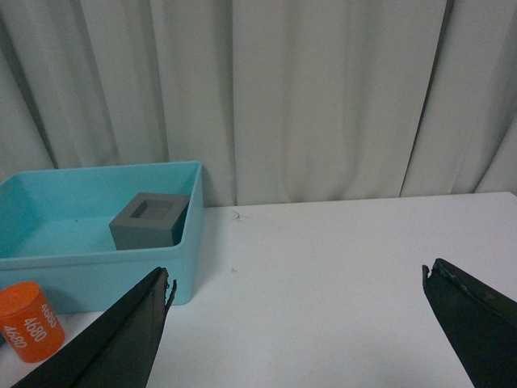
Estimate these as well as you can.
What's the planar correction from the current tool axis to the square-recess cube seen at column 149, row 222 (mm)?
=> left: 158 millimeters; down: 179 millimeters
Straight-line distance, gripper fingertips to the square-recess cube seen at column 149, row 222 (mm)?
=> 373 millimeters
